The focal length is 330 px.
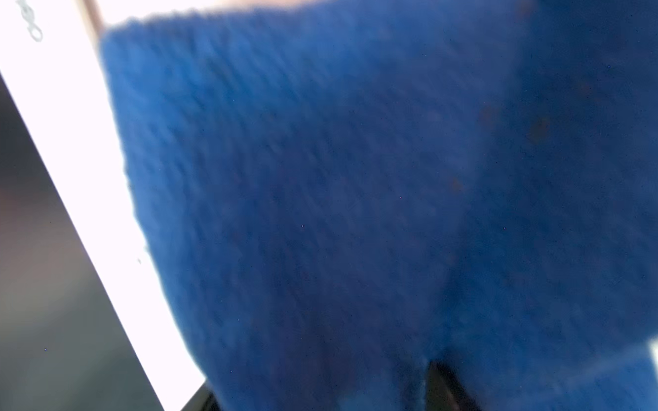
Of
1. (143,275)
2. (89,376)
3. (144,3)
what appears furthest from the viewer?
(89,376)

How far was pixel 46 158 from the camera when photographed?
0.096 m

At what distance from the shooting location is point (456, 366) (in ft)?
0.251

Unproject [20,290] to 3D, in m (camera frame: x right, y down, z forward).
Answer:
(-0.105, 0.027, 0.118)

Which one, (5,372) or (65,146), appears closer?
(65,146)

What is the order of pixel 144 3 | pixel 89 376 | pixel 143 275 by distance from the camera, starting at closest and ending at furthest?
pixel 144 3 → pixel 143 275 → pixel 89 376

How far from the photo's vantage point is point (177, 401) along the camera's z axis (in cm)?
12.7

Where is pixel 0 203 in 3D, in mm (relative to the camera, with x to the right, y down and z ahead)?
(-100, -1, 105)

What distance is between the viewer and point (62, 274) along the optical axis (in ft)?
0.368

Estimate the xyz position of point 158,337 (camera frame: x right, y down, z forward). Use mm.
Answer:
(-58, 42, 116)

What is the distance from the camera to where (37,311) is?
12.0 centimetres

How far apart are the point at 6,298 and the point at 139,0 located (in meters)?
0.109

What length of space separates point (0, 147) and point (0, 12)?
0.114ft

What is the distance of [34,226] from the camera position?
0.106 metres

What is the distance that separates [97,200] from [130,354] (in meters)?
0.055

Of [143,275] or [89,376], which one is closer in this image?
[143,275]

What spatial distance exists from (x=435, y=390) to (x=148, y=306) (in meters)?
0.091

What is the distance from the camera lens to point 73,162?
9.6cm

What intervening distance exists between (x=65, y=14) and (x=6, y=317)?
0.343ft

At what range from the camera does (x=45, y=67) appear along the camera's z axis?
0.087 metres

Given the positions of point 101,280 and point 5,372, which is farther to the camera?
point 5,372

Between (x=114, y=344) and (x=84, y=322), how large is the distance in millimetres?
12

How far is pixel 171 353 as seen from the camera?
0.118m
